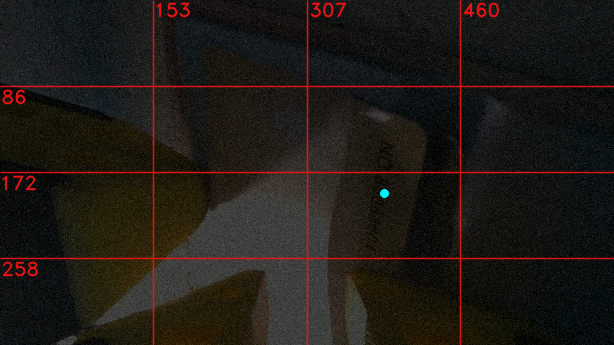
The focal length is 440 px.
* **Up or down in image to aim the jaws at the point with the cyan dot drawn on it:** Up
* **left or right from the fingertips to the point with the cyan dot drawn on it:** Right
